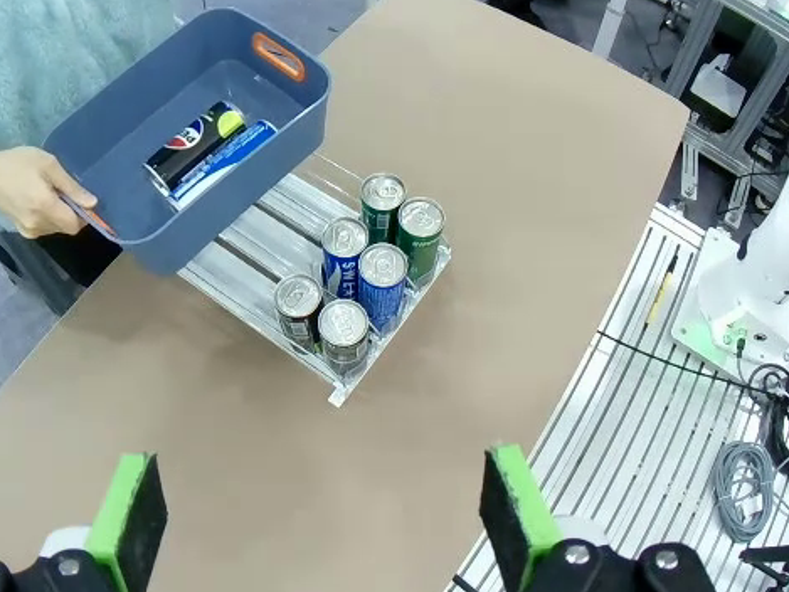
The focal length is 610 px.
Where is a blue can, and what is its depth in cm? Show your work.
Pixel: (382, 266)
Opposite edges: (359, 290), (404, 290)
Size in the image = 404 − 359 = 45 px
Physical size ≈ 4.9 cm
Depth = focal length × physical size / size in the image = 610 × 4.9 / 45 = 66.4 cm
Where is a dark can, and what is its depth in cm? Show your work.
Pixel: (419, 229)
Opposite edges: (397, 239), (439, 239)
Size in the image = 439 − 397 = 42 px
Physical size ≈ 4.6 cm
Depth = focal length × physical size / size in the image = 610 × 4.6 / 42 = 66.8 cm
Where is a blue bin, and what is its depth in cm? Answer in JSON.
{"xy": [226, 58], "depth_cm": 73.4}
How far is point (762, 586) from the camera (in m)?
0.648
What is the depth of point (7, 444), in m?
0.693
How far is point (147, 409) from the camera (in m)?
0.712
